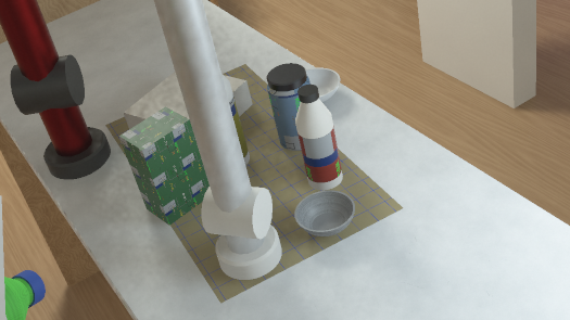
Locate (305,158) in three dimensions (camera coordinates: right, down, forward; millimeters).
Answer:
(31, -2, 1206)

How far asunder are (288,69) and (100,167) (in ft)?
1.26

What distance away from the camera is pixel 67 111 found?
1.32m

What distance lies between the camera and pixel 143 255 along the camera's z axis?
1.19 meters

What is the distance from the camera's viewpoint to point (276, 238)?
1.12 metres

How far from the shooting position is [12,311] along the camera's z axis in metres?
0.62

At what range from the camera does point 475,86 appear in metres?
2.67

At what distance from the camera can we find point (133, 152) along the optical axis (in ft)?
3.85

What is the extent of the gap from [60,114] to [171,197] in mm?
264

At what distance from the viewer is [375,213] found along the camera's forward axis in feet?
3.83

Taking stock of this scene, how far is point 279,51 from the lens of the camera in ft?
5.20

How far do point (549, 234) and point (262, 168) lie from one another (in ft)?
1.51

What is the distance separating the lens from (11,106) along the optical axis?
1.61 meters

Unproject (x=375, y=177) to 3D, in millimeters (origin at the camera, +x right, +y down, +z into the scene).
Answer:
(139, 27, 1232)

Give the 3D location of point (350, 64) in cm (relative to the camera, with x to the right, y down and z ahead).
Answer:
(24.2, -35.5, 294.9)
